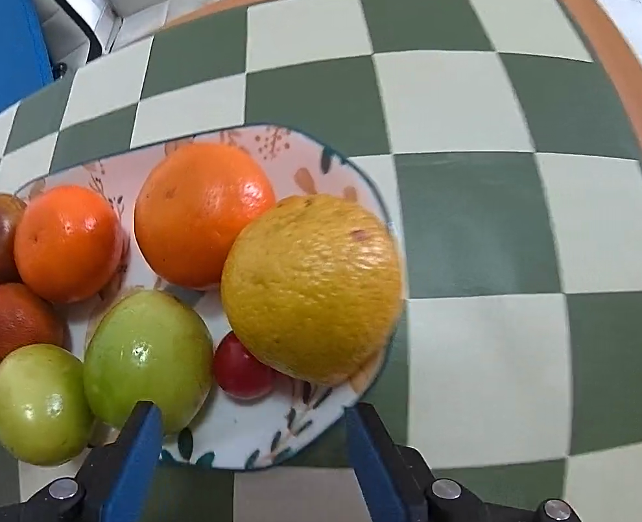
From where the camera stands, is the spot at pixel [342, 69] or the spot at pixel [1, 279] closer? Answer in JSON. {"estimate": "spot at pixel [1, 279]"}
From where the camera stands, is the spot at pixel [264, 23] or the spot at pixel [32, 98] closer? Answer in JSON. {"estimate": "spot at pixel [264, 23]"}
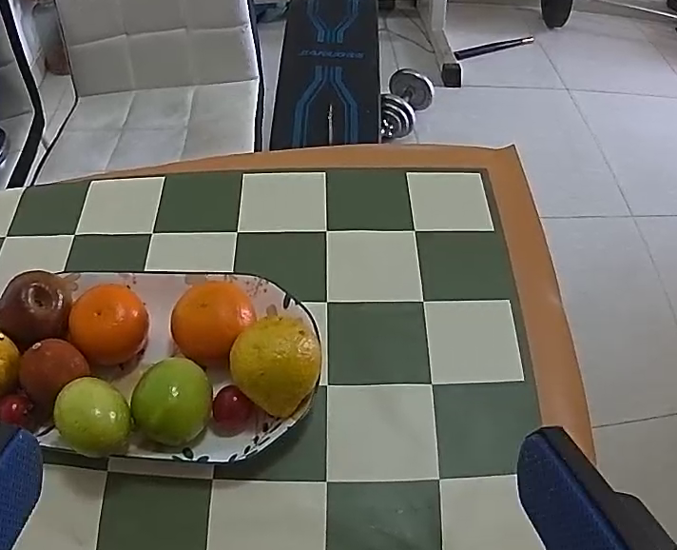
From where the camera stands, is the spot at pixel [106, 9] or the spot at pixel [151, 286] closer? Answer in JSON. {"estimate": "spot at pixel [151, 286]"}
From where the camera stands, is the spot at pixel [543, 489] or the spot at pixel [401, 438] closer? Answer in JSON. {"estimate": "spot at pixel [543, 489]"}
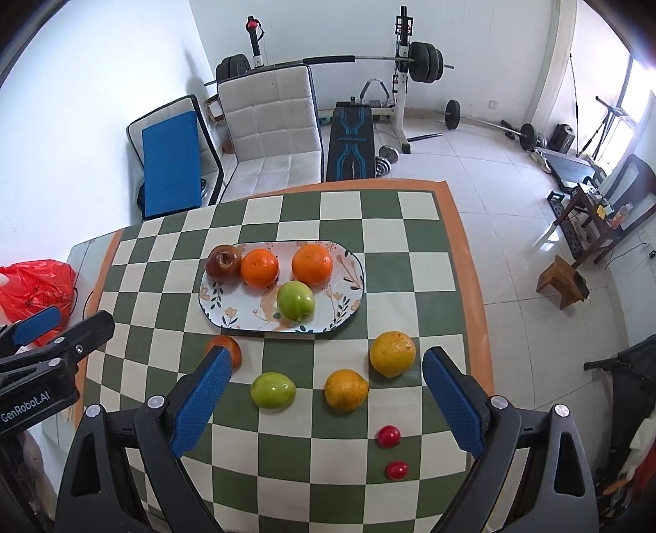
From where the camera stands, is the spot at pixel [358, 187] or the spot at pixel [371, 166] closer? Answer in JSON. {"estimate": "spot at pixel [358, 187]"}
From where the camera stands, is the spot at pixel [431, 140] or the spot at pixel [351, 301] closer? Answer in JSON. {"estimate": "spot at pixel [351, 301]"}
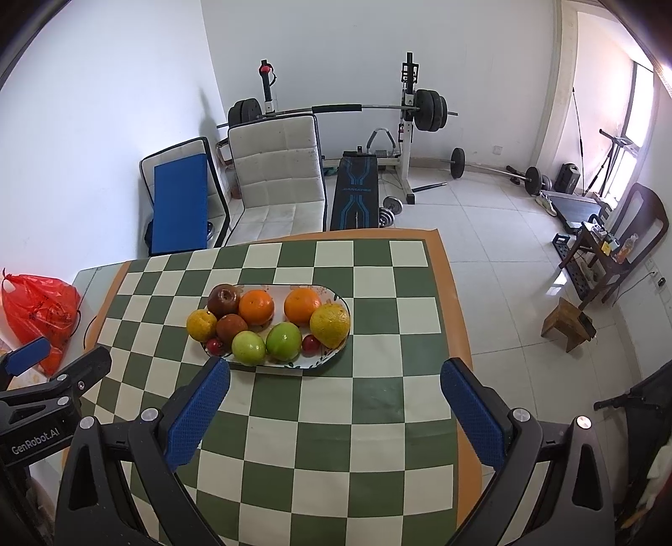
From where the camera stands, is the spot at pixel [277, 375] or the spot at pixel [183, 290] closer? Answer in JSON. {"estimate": "spot at pixel [277, 375]"}
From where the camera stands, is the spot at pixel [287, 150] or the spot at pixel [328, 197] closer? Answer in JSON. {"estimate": "spot at pixel [287, 150]"}
